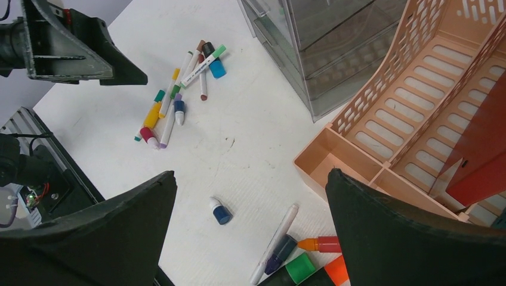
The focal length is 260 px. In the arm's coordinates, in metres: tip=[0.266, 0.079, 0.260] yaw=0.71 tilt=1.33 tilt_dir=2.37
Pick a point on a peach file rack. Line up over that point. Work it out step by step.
Peach file rack: pixel (389, 139)
Where the gripper would land: (309, 229)
Error right in the picture ≈ 0.126 m
Error up in the picture ≈ 0.119 m
Picture right, in the arm's axes = (cos(yaw), sin(yaw)) = (cos(0.71), sin(0.71)) = (0.758, 0.652)
Picture up, in the arm's axes = (-sin(yaw), cos(yaw)) = (-0.652, 0.758)
Move = error right × picture right + error up × picture up = 0.126 × (0.758, 0.652) + 0.119 × (-0.652, 0.758) = (0.018, 0.172) m
Target = tip + move = (0.266, 0.079) + (0.018, 0.172) = (0.284, 0.251) m
Distance to move = √(0.018² + 0.172²) = 0.173 m
Already lined up (within 0.02 m)? 0.173 ≥ 0.02, so no
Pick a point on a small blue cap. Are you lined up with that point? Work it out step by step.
Small blue cap: pixel (216, 68)
Where the gripper would land: (309, 229)
Error right in the picture ≈ -0.154 m
Error up in the picture ≈ 0.317 m
Picture right, in the arm's axes = (cos(yaw), sin(yaw)) = (cos(0.71), sin(0.71)) = (0.758, 0.652)
Picture up, in the arm's axes = (-sin(yaw), cos(yaw)) = (-0.652, 0.758)
Move = error right × picture right + error up × picture up = -0.154 × (0.758, 0.652) + 0.317 × (-0.652, 0.758) = (-0.323, 0.140) m
Target = tip + move = (0.266, 0.079) + (-0.323, 0.140) = (-0.057, 0.219) m
Distance to move = √((-0.323)² + 0.140²) = 0.352 m
Lined up (within 0.02 m)? 0.352 ≥ 0.02, so no
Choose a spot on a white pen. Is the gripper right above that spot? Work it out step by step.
White pen: pixel (201, 68)
Where the gripper would land: (309, 229)
Error right in the picture ≈ -0.187 m
Error up in the picture ≈ 0.322 m
Picture right, in the arm's axes = (cos(yaw), sin(yaw)) = (cos(0.71), sin(0.71)) = (0.758, 0.652)
Picture up, in the arm's axes = (-sin(yaw), cos(yaw)) = (-0.652, 0.758)
Move = error right × picture right + error up × picture up = -0.187 × (0.758, 0.652) + 0.322 × (-0.652, 0.758) = (-0.352, 0.122) m
Target = tip + move = (0.266, 0.079) + (-0.352, 0.122) = (-0.086, 0.201) m
Distance to move = √((-0.352)² + 0.122²) = 0.373 m
Lined up (within 0.02 m)? 0.373 ≥ 0.02, so no
